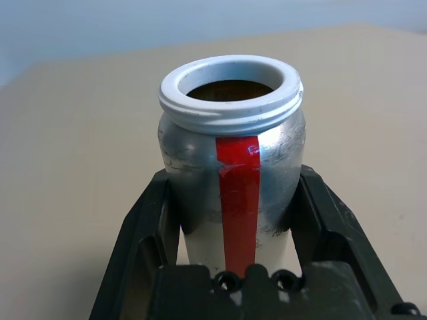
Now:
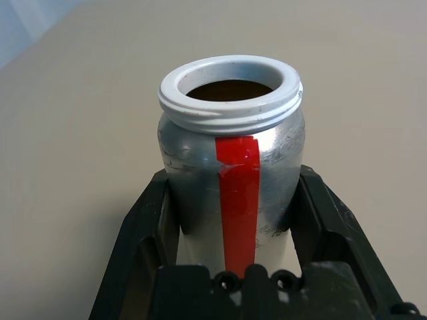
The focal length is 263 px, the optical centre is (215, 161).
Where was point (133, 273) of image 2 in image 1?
on the gripper
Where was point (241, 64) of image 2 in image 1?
moved
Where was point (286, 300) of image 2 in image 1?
on the gripper
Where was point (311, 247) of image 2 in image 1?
on the gripper
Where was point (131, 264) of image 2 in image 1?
on the gripper
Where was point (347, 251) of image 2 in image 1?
on the gripper
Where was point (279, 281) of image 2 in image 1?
on the gripper
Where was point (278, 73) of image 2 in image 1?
on the gripper
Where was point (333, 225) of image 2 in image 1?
on the gripper
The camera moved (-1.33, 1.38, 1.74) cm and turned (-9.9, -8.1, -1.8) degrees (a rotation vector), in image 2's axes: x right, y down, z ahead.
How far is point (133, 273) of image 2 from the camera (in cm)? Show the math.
In image 1: it moves with the camera, so can't triangulate
Depth ≈ 7.0 cm
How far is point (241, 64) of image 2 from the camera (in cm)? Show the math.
In image 1: it moved, so can't triangulate
Depth ≈ 9.7 cm
